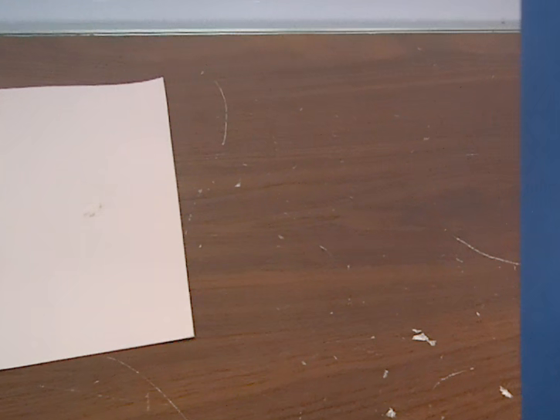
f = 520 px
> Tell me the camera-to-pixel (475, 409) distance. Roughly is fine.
267 mm.
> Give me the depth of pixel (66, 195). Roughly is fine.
391 mm.
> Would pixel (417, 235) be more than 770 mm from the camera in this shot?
No.
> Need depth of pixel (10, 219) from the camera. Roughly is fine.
379 mm.
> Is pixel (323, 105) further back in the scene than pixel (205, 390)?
Yes.
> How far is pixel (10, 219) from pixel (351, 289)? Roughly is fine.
209 mm.
